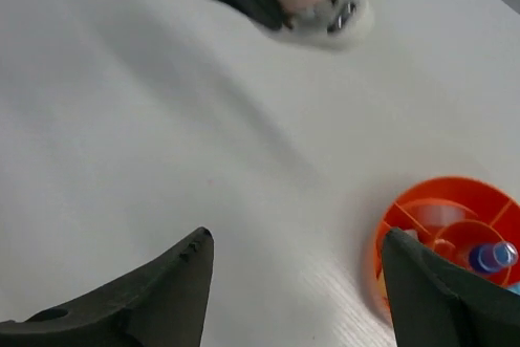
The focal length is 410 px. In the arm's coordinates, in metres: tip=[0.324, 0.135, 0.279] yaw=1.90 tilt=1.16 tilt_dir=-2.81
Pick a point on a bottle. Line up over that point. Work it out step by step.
Bottle: at (494, 257)
Where the gripper would land: (303, 285)
Offset right in the picture ≈ 0.136 m
Offset up in the picture ≈ 0.008 m
Picture right, in the arm's axes = (cos(yaw), sin(yaw)) = (cos(1.90), sin(1.90)) = (-0.323, 0.946)
Picture up, in the arm's axes = (-sin(yaw), cos(yaw)) = (-0.946, -0.323)
Move = offset right * picture right + offset up * picture up = 0.136 * (-0.323, 0.946) + 0.008 * (-0.946, -0.323) = (-0.051, 0.126) m
Target = tip + move = (0.324, 0.135) + (-0.051, 0.126) = (0.273, 0.261) m
Length of the move = sqrt((-0.051)^2 + 0.126^2) = 0.136 m
Lined up already (within 0.02 m)? 0.136 >= 0.02, so no
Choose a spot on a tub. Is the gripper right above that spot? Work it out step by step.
Tub: at (455, 224)
Where the gripper would land: (303, 285)
Offset right in the picture ≈ 0.123 m
Offset up in the picture ≈ 0.039 m
Picture right, in the arm's axes = (cos(yaw), sin(yaw)) = (cos(1.90), sin(1.90)) = (-0.323, 0.946)
Picture up, in the arm's axes = (-sin(yaw), cos(yaw)) = (-0.946, -0.323)
Move = offset right * picture right + offset up * picture up = 0.123 * (-0.323, 0.946) + 0.039 * (-0.946, -0.323) = (-0.077, 0.104) m
Target = tip + move = (0.324, 0.135) + (-0.077, 0.104) = (0.247, 0.239) m
Length of the move = sqrt((-0.077)^2 + 0.104^2) = 0.129 m
Lined up (within 0.02 m)? 0.129 >= 0.02, so no
